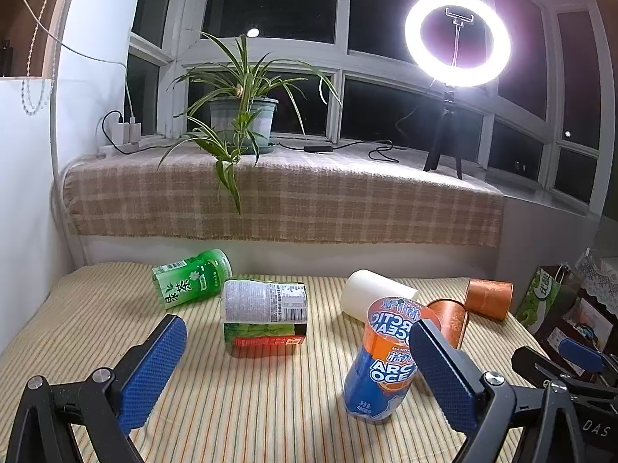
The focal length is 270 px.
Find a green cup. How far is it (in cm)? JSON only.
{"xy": [193, 281], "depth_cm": 37.0}
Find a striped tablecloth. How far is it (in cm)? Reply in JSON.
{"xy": [250, 427], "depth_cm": 22.1}
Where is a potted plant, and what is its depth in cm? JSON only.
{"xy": [242, 119], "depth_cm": 36.2}
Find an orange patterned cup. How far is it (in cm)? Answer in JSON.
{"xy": [449, 321], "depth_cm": 29.4}
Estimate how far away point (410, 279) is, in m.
0.503
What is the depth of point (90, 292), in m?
0.368
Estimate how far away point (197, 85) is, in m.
1.003
